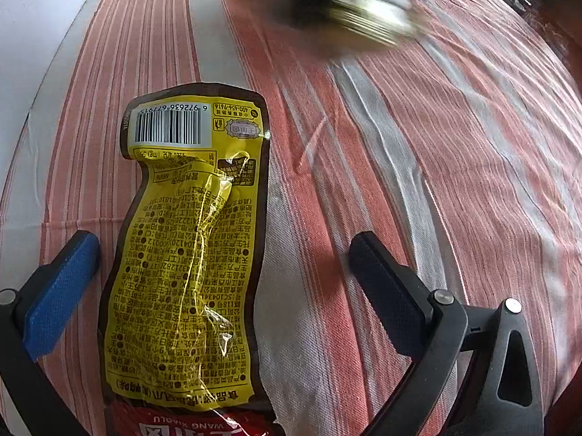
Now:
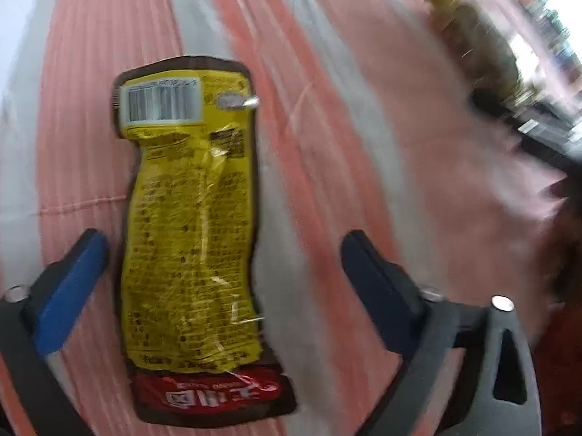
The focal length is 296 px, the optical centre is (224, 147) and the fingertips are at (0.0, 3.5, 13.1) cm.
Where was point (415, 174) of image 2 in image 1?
[440, 209]
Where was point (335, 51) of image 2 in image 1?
[358, 86]
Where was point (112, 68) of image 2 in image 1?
[129, 94]
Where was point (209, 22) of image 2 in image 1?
[229, 55]
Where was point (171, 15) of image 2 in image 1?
[192, 47]
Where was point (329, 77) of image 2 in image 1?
[349, 111]
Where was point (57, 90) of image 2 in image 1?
[76, 113]
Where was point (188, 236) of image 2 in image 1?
[183, 260]
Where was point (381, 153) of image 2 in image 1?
[401, 187]
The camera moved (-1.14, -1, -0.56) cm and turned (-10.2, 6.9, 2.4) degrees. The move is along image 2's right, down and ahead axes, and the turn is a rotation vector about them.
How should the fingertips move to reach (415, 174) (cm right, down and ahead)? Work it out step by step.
Match in image 1: (440, 209)
Lens distortion: too large to triangulate
Estimated depth ≈ 13.6 cm
Right of the camera ≈ 10.4 cm
Down from the camera ≈ 1.5 cm
Offset = (right, down, depth) - fingertips = (10.4, 1.5, 13.6) - (0.0, 3.5, 13.1) = (10.4, -2.0, 0.5) cm
Would closing now pinch that exact spot? no
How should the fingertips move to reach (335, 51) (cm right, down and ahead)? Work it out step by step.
Match in image 1: (358, 86)
Lens distortion: too large to triangulate
Estimated depth ≈ 16.7 cm
Right of the camera ≈ 6.9 cm
Down from the camera ≈ -6.0 cm
Offset = (right, down, depth) - fingertips = (6.9, -6.0, 16.7) - (0.0, 3.5, 13.1) = (6.9, -9.5, 3.6) cm
Would closing now pinch that exact spot? no
